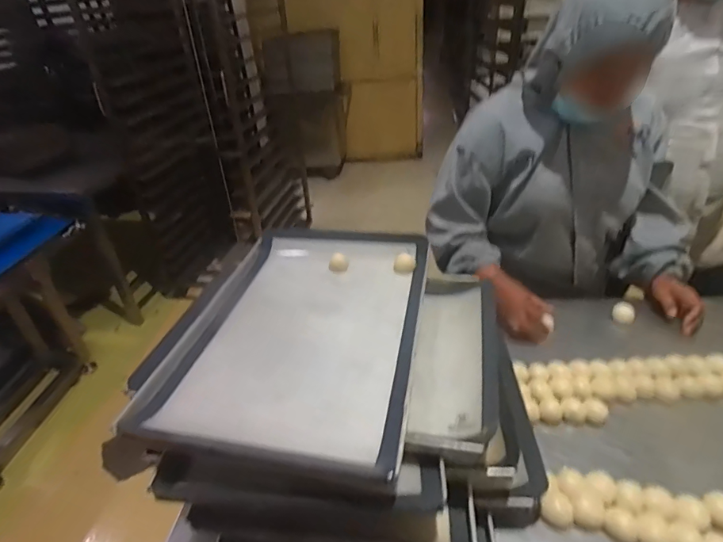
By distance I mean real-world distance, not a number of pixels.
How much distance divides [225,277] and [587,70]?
2.576ft

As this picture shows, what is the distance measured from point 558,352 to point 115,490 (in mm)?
1687

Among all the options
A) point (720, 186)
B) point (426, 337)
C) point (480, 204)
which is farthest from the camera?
point (720, 186)

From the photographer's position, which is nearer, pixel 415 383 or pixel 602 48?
pixel 415 383

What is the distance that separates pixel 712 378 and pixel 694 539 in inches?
13.21

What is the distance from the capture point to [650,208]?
1.05m

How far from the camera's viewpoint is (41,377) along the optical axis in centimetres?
207.2

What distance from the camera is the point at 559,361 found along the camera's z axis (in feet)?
2.90

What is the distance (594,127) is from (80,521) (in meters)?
2.04

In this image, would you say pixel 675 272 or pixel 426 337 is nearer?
pixel 426 337

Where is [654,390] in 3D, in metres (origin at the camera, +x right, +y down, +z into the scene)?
(0.523, 0.213, 0.829)

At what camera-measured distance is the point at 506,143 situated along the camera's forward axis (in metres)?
0.96

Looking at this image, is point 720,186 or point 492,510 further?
point 720,186

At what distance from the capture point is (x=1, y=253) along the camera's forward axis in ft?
5.85

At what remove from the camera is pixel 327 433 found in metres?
0.65

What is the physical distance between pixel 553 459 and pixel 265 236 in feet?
2.28

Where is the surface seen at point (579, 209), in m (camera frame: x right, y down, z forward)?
(0.469, -0.133, 0.982)

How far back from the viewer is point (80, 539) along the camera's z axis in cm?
156.1

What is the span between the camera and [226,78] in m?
1.73

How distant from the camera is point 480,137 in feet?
3.24

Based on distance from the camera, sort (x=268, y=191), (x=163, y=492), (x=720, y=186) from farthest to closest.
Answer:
(x=268, y=191) → (x=720, y=186) → (x=163, y=492)

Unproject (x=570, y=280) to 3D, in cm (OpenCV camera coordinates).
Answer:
(48.7, 2.0, 106.8)

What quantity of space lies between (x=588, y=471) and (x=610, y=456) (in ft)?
0.27
